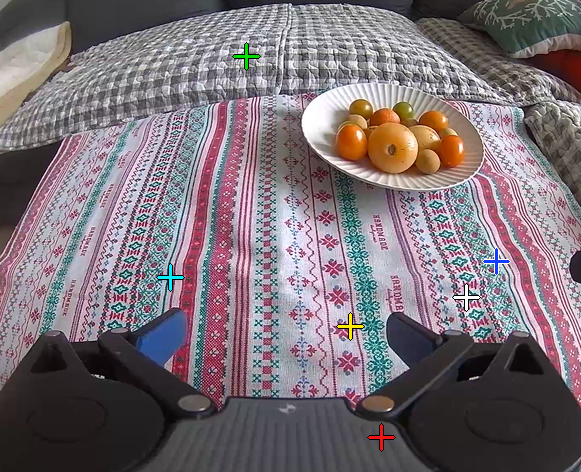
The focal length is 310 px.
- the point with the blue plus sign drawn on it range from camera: 25 centimeters
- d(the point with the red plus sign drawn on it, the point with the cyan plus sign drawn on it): 24 centimeters
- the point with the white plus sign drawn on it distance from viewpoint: 23 centimeters
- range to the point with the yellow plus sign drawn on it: 23 centimeters
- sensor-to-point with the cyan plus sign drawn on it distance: 26 centimeters
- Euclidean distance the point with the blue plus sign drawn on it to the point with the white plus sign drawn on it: 5 centimeters
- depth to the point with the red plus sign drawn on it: 5 centimeters
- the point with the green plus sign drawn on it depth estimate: 42 centimeters
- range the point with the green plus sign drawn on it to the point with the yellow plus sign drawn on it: 41 centimeters
